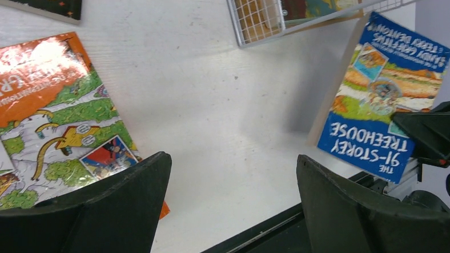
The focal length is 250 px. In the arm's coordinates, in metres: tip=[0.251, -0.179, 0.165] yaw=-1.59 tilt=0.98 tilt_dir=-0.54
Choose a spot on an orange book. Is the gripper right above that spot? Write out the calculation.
Orange book: at (68, 145)
Spot straight below the gripper: (154, 135)
Error right in the picture ~ -0.081 m
Error up in the picture ~ -0.003 m
Picture right, in the arm's axes = (cos(yaw), sin(yaw)) = (cos(-1.59), sin(-1.59)) = (-0.019, -1.000)
Picture up, in the arm's axes = (-sin(yaw), cos(yaw)) = (1.000, -0.019)
Move = error right * picture right + error up * picture up = -0.081 * (-0.019, -1.000) + (-0.003) * (1.000, -0.019) = (-0.001, 0.081) m
Goal = tip + move = (0.251, -0.179) + (-0.001, 0.081) = (0.250, -0.098) m
Length of the move = sqrt((-0.001)**2 + 0.081**2) = 0.081 m
Lined up (within 0.02 m)? 0.081 >= 0.02, so no
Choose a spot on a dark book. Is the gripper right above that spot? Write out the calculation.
Dark book: at (54, 4)
Spot straight below the gripper: (154, 135)
Error right in the picture ~ -0.085 m
Error up in the picture ~ 0.115 m
Picture right, in the arm's axes = (cos(yaw), sin(yaw)) = (cos(-1.59), sin(-1.59)) = (-0.019, -1.000)
Picture up, in the arm's axes = (-sin(yaw), cos(yaw)) = (1.000, -0.019)
Move = error right * picture right + error up * picture up = -0.085 * (-0.019, -1.000) + 0.115 * (1.000, -0.019) = (0.117, 0.083) m
Goal = tip + move = (0.251, -0.179) + (0.117, 0.083) = (0.368, -0.096) m
Length of the move = sqrt(0.117**2 + 0.083**2) = 0.143 m
Lined up (within 0.02 m)? 0.143 >= 0.02, so no
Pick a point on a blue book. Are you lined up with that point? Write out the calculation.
Blue book: at (387, 83)
Spot straight below the gripper: (154, 135)
Error right in the picture ~ 0.264 m
Error up in the picture ~ 0.065 m
Picture right, in the arm's axes = (cos(yaw), sin(yaw)) = (cos(-1.59), sin(-1.59)) = (-0.019, -1.000)
Picture up, in the arm's axes = (-sin(yaw), cos(yaw)) = (1.000, -0.019)
Move = error right * picture right + error up * picture up = 0.264 * (-0.019, -1.000) + 0.065 * (1.000, -0.019) = (0.060, -0.265) m
Goal = tip + move = (0.251, -0.179) + (0.060, -0.265) = (0.311, -0.444) m
Length of the move = sqrt(0.060**2 + (-0.265)**2) = 0.272 m
Lined up (within 0.02 m)? 0.272 >= 0.02, so no
